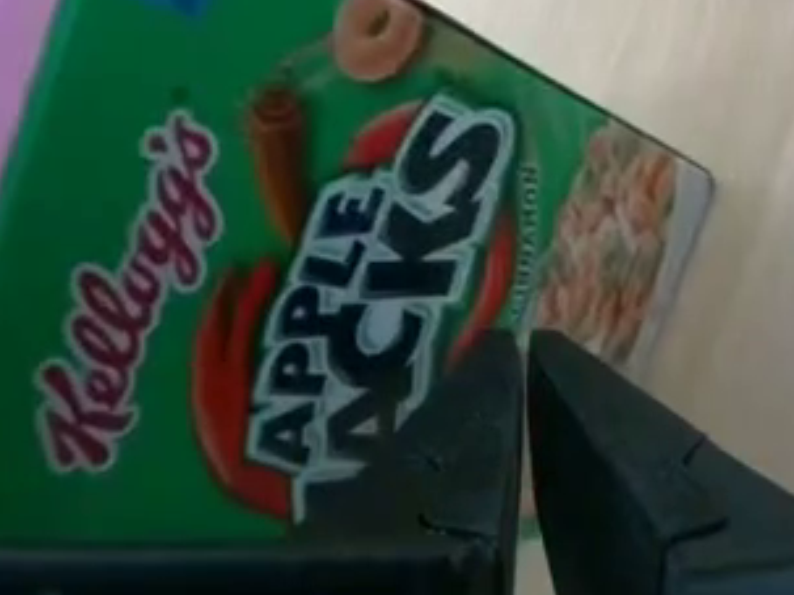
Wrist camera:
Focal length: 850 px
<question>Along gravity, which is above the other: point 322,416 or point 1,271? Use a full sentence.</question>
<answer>Of point 322,416 and point 1,271, point 1,271 is higher.</answer>
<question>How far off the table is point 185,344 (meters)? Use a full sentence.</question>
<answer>Measured up from the table, point 185,344 is at 0.089 m.</answer>
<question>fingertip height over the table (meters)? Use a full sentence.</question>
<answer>To bring its tips level with the table, the hand must descend 0.053 m.</answer>
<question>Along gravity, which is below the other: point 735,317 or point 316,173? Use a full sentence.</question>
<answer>Of point 735,317 and point 316,173, point 735,317 is lower.</answer>
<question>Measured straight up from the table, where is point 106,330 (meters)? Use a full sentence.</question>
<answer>Relative to the table, the height of point 106,330 is 0.098 m.</answer>
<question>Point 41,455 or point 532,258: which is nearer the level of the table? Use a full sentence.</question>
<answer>Of point 41,455 and point 532,258, point 532,258 is lower.</answer>
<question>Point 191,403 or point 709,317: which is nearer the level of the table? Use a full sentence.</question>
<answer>Of point 191,403 and point 709,317, point 709,317 is lower.</answer>
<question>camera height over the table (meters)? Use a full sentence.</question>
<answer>The camera is 0.148 m above the table.</answer>
